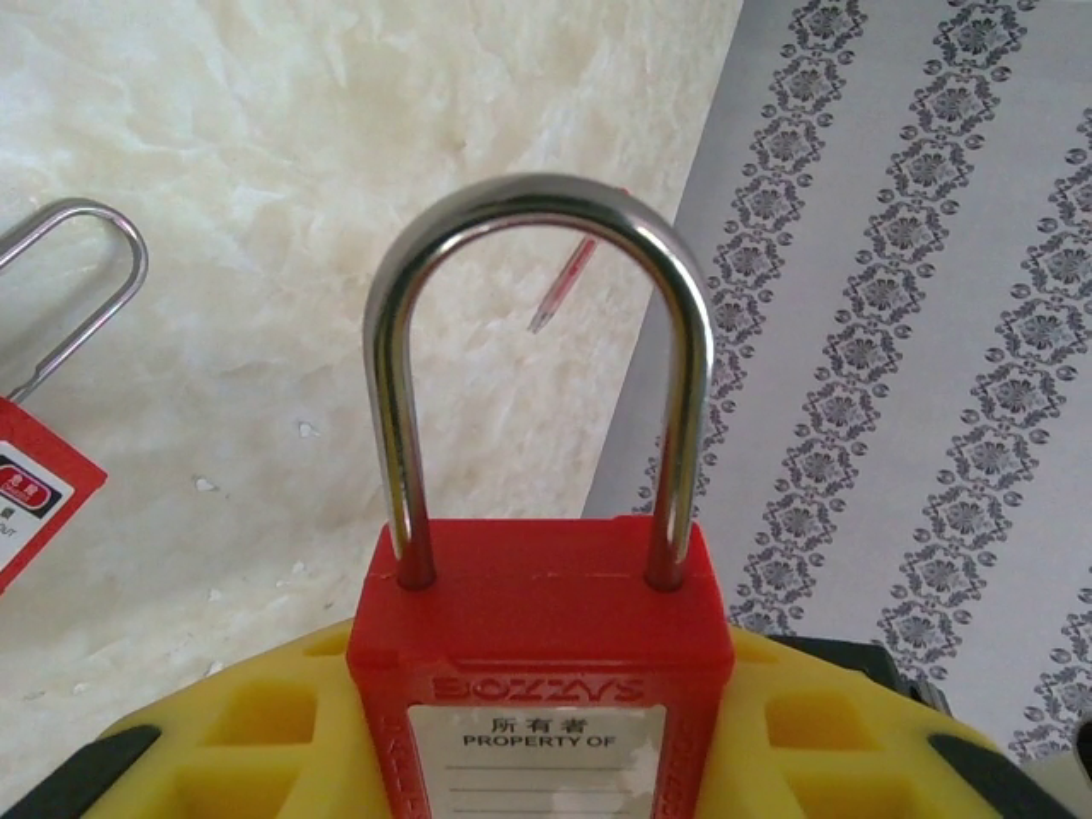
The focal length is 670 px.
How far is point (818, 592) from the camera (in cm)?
67.7
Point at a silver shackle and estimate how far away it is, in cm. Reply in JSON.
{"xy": [555, 200], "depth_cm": 5.5}
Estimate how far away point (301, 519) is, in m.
0.313
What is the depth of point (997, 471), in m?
0.608
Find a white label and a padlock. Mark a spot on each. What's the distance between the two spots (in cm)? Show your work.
White label: pixel (558, 763), depth ≈ 7.5 cm
Padlock: pixel (540, 673), depth ≈ 6.7 cm
Offset across the image ≈ 1.3 cm
Depth offset = 7.5 - 6.7 = 0.8 cm
Straight-line distance = √(offset across the image² + depth offset²) = √(1.3² + 0.8²) = 1.5 cm
